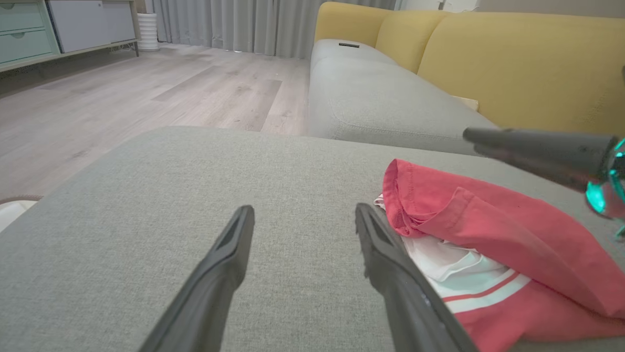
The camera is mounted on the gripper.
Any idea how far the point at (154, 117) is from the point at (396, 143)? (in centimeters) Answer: 128.1cm.
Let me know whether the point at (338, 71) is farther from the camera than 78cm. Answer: Yep.
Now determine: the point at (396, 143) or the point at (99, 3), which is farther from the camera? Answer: The point at (99, 3).
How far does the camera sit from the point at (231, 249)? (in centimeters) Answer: 7.9cm.
